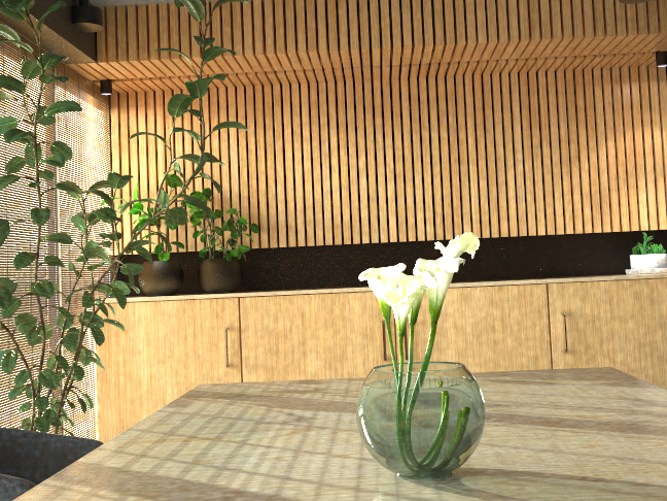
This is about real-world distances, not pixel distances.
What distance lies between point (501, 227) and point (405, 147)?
1.08 m

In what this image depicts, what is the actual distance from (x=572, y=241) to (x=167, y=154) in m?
3.65

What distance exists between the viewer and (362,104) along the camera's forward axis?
7.93 m

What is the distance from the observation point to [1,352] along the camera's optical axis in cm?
533

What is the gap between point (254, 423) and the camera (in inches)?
115

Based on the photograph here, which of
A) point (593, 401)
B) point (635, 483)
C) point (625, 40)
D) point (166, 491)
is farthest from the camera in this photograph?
point (625, 40)

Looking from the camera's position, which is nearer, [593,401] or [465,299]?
[593,401]

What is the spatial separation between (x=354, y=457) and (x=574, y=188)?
5.96 m

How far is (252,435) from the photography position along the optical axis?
2705 millimetres

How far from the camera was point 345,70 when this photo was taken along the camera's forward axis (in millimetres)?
7505

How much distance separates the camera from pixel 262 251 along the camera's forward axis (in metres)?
8.15

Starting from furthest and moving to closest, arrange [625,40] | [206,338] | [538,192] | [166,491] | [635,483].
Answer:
[538,192] > [206,338] > [625,40] > [166,491] > [635,483]

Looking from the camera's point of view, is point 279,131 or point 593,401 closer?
point 593,401

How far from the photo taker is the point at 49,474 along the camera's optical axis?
3313mm

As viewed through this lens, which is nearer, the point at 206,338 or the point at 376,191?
the point at 206,338

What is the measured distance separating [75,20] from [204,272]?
2.25 m

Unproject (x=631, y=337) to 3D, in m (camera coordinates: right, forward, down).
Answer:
(2.35, 7.17, 0.68)

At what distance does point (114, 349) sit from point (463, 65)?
12.0 ft

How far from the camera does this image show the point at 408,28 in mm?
6788

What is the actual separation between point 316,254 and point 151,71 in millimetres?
2121

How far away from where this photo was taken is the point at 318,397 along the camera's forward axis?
3.47 metres

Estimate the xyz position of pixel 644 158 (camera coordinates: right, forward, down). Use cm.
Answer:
(270, 783, -80)

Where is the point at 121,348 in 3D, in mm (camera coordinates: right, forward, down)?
(-1690, 7382, 783)
